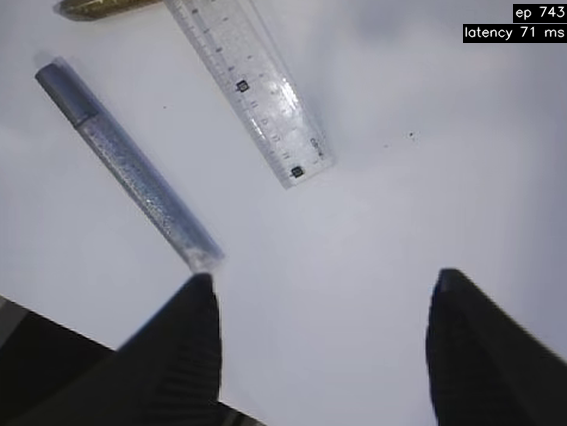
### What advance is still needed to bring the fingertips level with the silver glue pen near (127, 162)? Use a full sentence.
The silver glue pen near (127, 162) lies ahead of the gripper tips, along the gripper axis, by 17.3 cm.

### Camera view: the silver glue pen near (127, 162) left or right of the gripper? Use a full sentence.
Relative to my fingers, the silver glue pen near (127, 162) is on my left.

